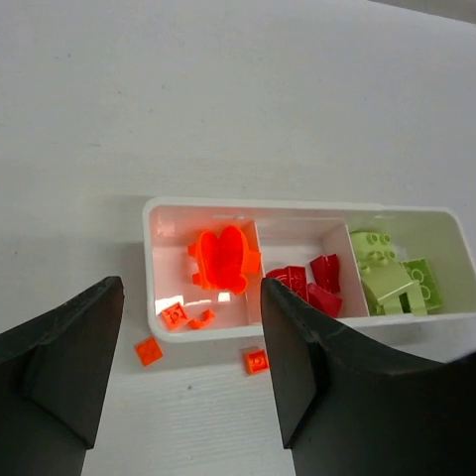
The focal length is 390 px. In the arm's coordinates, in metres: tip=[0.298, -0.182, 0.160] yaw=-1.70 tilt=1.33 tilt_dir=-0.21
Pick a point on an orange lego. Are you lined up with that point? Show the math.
Orange lego: pixel (148, 349)
Where the gripper would land if lowered straight down: (157, 334)
Offset right in the image ~ 0.003 m
Offset up in the image ~ 0.000 m
Image right, in the arm's axes = (cos(yaw), sin(yaw)) = (cos(-1.70), sin(-1.70)) = (-0.129, -0.992)
Image up, in the arm's axes = (-sin(yaw), cos(yaw)) = (0.992, -0.129)
Move = offset right * image right + offset up * image up = 0.003 * (-0.129, -0.992) + 0.000 * (0.992, -0.129) = (0.000, -0.003) m
Goal = tip + move = (0.298, -0.182) + (0.000, -0.003) = (0.298, -0.185) m
Length of the move = sqrt(0.000**2 + (-0.003)**2) = 0.003 m
Lined up (within 0.02 m)? 0.003 < 0.02, so yes
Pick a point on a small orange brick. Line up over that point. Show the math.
Small orange brick: pixel (256, 361)
Where the gripper would land if lowered straight down: (157, 334)
Offset right in the image ~ 0.086 m
Offset up in the image ~ -0.006 m
Image right, in the arm's axes = (cos(yaw), sin(yaw)) = (cos(-1.70), sin(-1.70)) = (-0.129, -0.992)
Image up, in the arm's axes = (-sin(yaw), cos(yaw)) = (0.992, -0.129)
Move = offset right * image right + offset up * image up = 0.086 * (-0.129, -0.992) + (-0.006) * (0.992, -0.129) = (-0.017, -0.085) m
Goal = tip + move = (0.298, -0.182) + (-0.017, -0.085) = (0.281, -0.267) m
Length of the move = sqrt((-0.017)**2 + (-0.085)**2) = 0.087 m
Already lined up (within 0.02 m)? 0.087 >= 0.02, so no
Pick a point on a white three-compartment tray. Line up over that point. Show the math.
White three-compartment tray: pixel (292, 232)
Where the gripper would land if lowered straight down: (157, 334)
Offset right in the image ~ 0.116 m
Offset up in the image ~ 0.099 m
Image right, in the arm's axes = (cos(yaw), sin(yaw)) = (cos(-1.70), sin(-1.70)) = (-0.129, -0.992)
Image up, in the arm's axes = (-sin(yaw), cos(yaw)) = (0.992, -0.129)
Move = offset right * image right + offset up * image up = 0.116 * (-0.129, -0.992) + 0.099 * (0.992, -0.129) = (0.083, -0.128) m
Goal = tip + move = (0.298, -0.182) + (0.083, -0.128) = (0.381, -0.310) m
Length of the move = sqrt(0.083**2 + (-0.128)**2) = 0.153 m
Already lined up (within 0.02 m)? 0.153 >= 0.02, so no
